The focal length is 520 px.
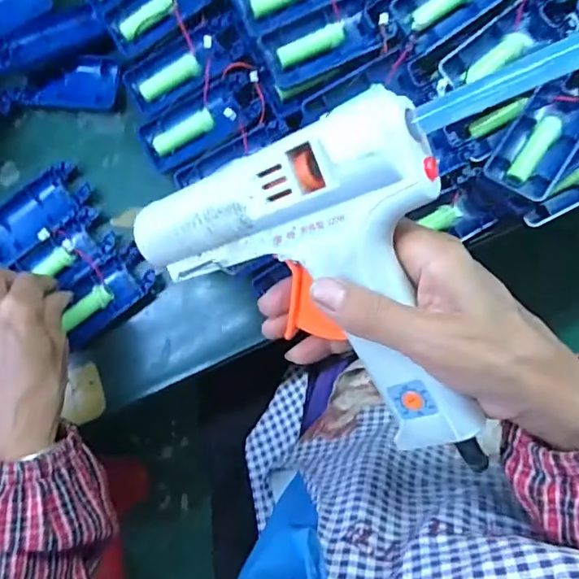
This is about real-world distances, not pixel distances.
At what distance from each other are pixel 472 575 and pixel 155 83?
37.3cm

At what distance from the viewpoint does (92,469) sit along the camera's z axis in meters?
0.35

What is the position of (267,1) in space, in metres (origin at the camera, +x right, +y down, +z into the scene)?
(-0.015, -0.205, 0.368)

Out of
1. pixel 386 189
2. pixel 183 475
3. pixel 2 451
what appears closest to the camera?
pixel 386 189

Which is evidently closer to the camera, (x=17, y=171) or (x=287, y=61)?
(x=287, y=61)

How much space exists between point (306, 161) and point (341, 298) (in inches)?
2.48

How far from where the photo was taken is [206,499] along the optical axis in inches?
42.98

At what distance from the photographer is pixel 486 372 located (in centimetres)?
21.7

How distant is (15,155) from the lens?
432 millimetres

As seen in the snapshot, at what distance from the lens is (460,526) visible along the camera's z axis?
0.28 meters

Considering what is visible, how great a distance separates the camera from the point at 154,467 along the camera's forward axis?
110.1 centimetres

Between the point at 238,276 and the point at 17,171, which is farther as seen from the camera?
the point at 17,171

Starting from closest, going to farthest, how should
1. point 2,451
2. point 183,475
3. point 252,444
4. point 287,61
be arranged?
point 2,451
point 287,61
point 252,444
point 183,475

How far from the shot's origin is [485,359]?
21.5 centimetres

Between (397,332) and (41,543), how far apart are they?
0.24 metres

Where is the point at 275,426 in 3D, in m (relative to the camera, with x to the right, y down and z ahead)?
(-0.014, 0.132, 0.499)

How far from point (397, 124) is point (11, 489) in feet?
0.94

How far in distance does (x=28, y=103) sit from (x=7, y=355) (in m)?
0.22

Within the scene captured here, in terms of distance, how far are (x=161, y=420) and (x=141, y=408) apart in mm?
49

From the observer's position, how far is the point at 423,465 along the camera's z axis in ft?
1.25

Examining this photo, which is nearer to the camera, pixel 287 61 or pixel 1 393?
pixel 1 393

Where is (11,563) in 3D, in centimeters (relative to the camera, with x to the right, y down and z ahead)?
(-16.2, 15.9, 30.1)

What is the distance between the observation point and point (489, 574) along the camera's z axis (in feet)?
0.71
